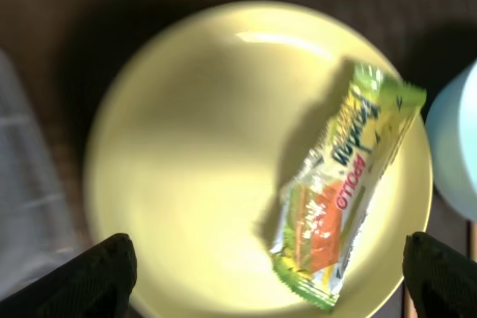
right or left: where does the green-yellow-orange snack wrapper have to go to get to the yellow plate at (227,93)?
Left.
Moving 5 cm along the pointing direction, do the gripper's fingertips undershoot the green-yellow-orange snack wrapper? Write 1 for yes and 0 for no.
1
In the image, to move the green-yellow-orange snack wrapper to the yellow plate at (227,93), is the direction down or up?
Up.
